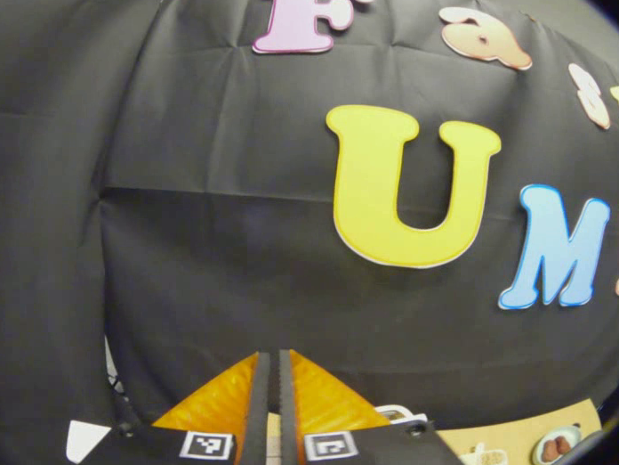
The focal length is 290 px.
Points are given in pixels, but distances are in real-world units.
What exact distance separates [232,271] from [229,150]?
28.5cm

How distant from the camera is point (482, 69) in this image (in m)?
0.481

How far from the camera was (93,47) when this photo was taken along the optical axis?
414 mm

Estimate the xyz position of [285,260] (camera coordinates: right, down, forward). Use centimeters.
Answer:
(-4.5, 6.2, 54.8)

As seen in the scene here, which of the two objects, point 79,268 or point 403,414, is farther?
point 79,268

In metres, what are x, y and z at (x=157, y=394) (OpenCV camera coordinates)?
(-0.412, 0.527, 0.597)

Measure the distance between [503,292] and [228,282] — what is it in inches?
23.89

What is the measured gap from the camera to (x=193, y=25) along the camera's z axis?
56.1cm

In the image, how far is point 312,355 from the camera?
1.822 feet

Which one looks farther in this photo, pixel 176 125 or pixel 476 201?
pixel 176 125

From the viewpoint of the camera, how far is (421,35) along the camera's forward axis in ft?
1.642

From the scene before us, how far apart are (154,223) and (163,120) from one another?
0.281 metres

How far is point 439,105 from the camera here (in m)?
0.507

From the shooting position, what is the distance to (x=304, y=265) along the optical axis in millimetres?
547

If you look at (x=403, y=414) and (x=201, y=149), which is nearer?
(x=403, y=414)

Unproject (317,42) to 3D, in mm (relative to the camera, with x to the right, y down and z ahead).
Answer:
(37, -516, 540)

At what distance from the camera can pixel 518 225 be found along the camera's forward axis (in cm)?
49.9

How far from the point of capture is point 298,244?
1.789 feet

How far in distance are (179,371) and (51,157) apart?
2.147 ft

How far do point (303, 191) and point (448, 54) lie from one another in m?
0.534

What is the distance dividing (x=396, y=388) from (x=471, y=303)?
28.0cm
